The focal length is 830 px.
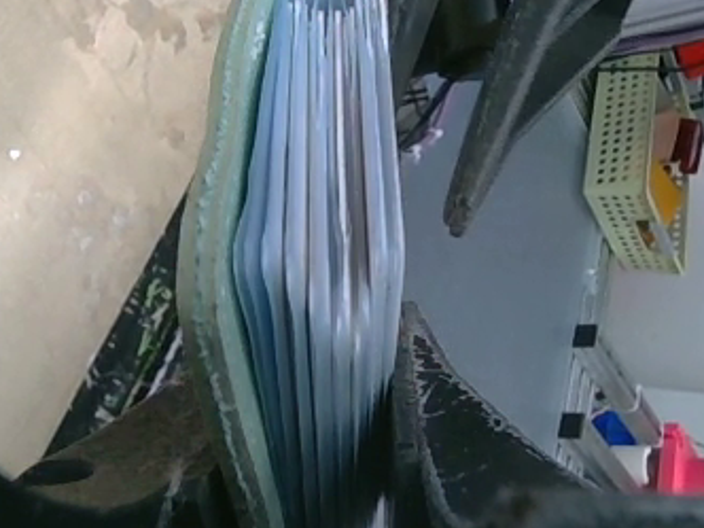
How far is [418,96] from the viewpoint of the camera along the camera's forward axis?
0.703 meters

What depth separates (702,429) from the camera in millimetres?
2605

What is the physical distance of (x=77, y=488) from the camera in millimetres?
72

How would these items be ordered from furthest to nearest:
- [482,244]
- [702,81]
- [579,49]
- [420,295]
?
[702,81] → [482,244] → [420,295] → [579,49]

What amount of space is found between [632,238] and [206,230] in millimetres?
1037

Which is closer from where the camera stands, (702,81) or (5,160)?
(5,160)

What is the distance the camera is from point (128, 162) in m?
0.465

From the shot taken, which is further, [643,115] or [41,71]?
[643,115]

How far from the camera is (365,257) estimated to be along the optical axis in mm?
94

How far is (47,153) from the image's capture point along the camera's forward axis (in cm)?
42.3

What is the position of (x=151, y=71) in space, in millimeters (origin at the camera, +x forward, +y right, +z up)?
(481, -118, 114)

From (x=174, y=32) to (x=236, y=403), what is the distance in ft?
1.487

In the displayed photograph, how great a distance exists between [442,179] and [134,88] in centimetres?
34.1

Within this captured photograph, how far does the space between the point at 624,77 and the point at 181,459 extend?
3.552 ft

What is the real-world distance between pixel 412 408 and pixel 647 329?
10.147 feet

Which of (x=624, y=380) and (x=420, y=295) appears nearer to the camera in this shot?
(x=420, y=295)

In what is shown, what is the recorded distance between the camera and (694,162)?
3.714ft

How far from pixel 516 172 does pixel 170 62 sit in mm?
474

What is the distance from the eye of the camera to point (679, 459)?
3.593 feet

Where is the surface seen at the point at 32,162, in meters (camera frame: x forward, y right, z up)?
(0.416, -0.160, 0.051)

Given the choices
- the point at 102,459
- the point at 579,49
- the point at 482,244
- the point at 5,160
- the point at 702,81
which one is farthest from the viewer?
the point at 702,81

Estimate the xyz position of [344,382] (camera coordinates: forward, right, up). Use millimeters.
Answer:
(94, -1, -13)

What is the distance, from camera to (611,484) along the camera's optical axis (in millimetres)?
960
